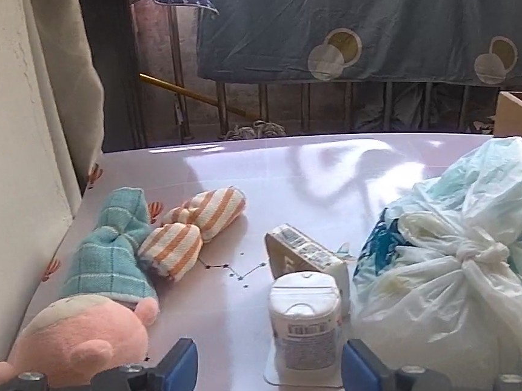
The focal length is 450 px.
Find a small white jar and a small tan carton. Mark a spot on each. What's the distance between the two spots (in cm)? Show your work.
Small white jar: pixel (305, 322), depth ≈ 26.2 cm
Small tan carton: pixel (309, 250), depth ≈ 32.1 cm
Gap in the image plane ≈ 4.1 cm
Depth gap = 32.1 - 26.2 = 5.9 cm
Total distance = √(gap in the image plane² + depth gap²) = √(4.1² + 5.9²) = 7.2 cm
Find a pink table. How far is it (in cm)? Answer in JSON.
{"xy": [325, 168], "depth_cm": 52.8}
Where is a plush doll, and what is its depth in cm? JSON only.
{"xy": [96, 308], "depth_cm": 27.3}
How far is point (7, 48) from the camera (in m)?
0.335
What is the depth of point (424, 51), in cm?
134.1
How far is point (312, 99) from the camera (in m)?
1.559
